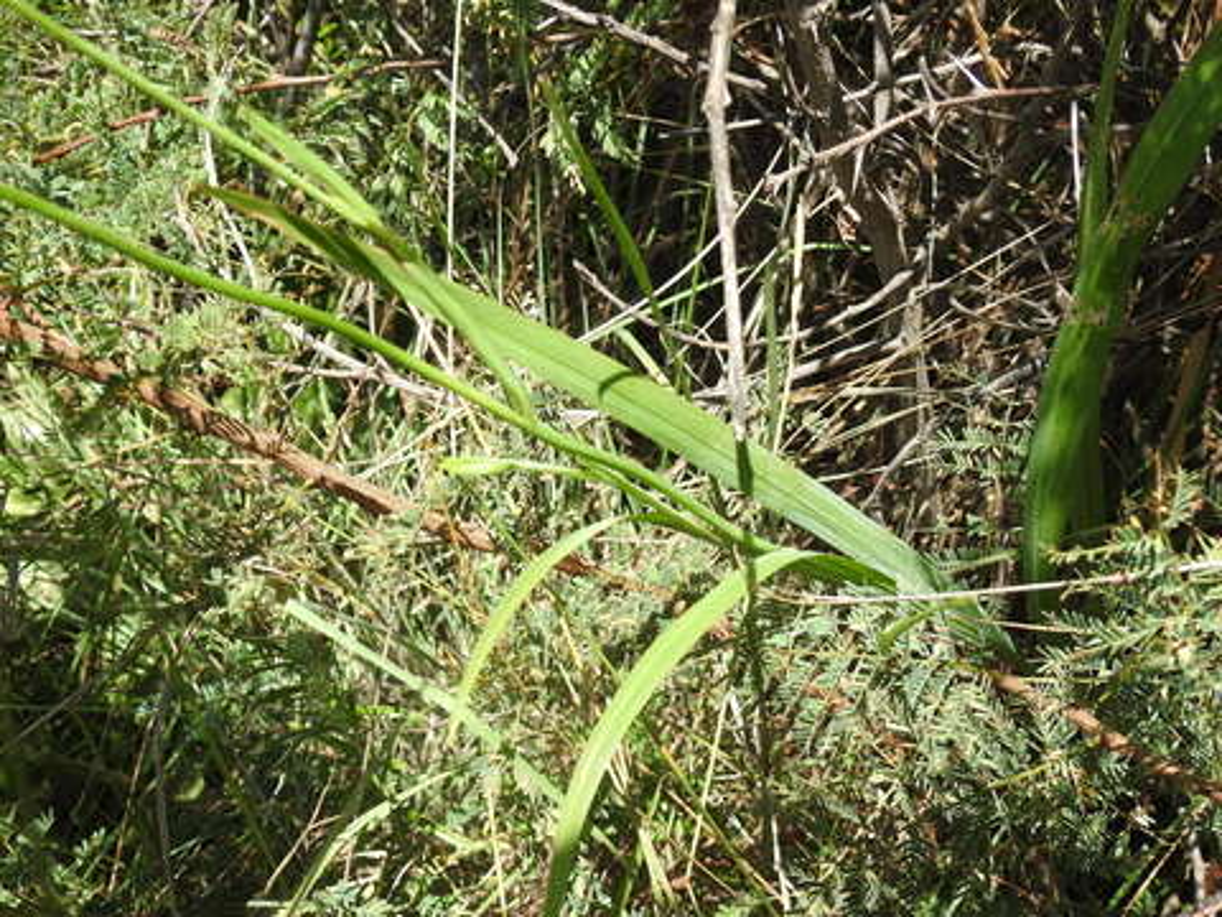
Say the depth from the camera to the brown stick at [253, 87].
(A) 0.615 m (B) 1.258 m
B
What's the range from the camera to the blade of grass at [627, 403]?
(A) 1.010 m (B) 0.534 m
A
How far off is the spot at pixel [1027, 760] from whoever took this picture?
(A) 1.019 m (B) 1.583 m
A
